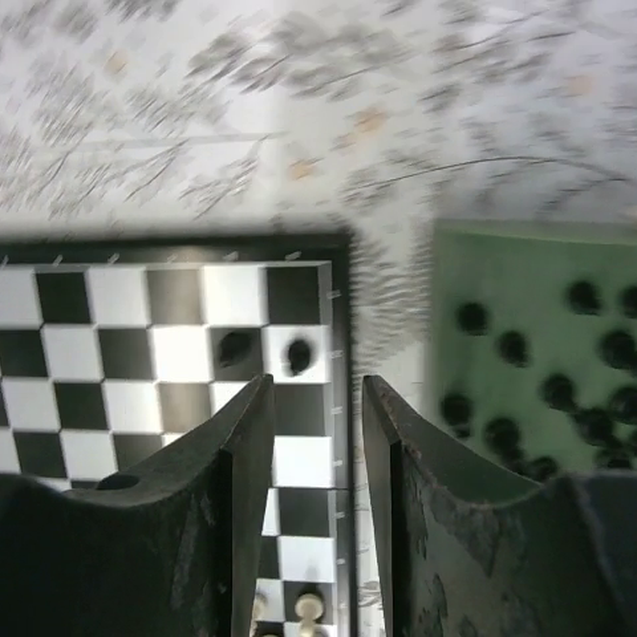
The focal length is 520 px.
If the black pawn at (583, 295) were slid right in the camera's view with the gripper held still, would the two get closer?
Answer: no
Would the black pawn appear on the left or right if this photo were shown mirrored?
Answer: left
Which side of the green tray at (518, 268) do I nudge, left or right, so it ends up closer to the middle of the image?
Answer: right
